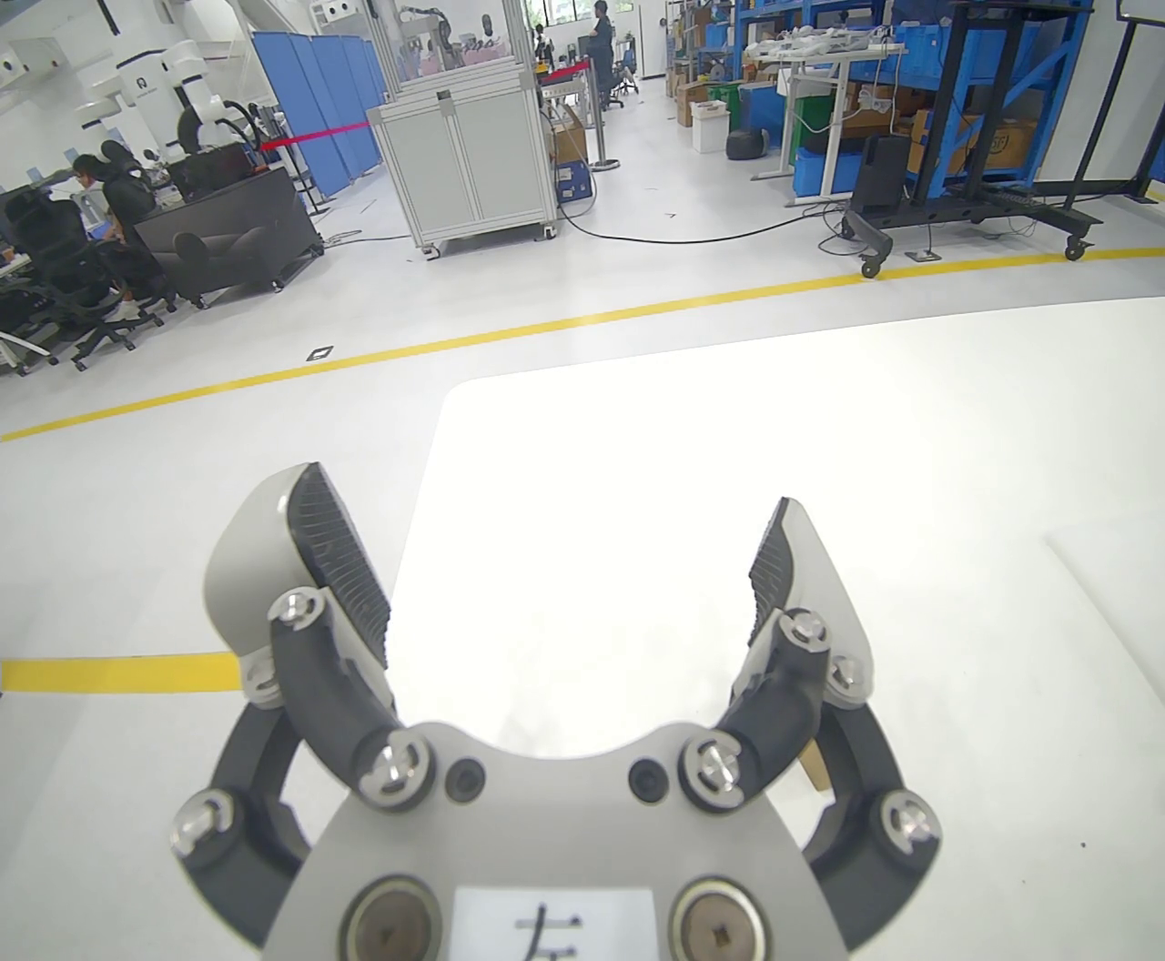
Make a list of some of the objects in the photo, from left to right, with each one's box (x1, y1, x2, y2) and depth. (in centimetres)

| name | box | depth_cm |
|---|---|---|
| blue folding partition | [253, 32, 352, 197] | 404.1 |
| blue folding partition | [310, 35, 380, 177] | 446.8 |
| white desk | [389, 298, 1165, 961] | 31.2 |
| cardboard box | [552, 104, 588, 166] | 307.3 |
| blue plastic bin | [556, 160, 593, 203] | 326.5 |
| cardboard box | [676, 82, 708, 127] | 432.3 |
| blue plastic bin | [704, 24, 728, 48] | 440.9 |
| green plastic bin | [707, 84, 742, 130] | 362.8 |
| blue plastic bin | [740, 84, 785, 145] | 331.7 |
| white desk | [751, 44, 906, 207] | 200.9 |
| blue plastic bin | [793, 147, 861, 197] | 254.2 |
| black wheeled stand | [841, 0, 1101, 278] | 182.9 |
| blue plastic bin | [850, 23, 1041, 88] | 178.3 |
| cardboard box | [907, 110, 1037, 176] | 186.6 |

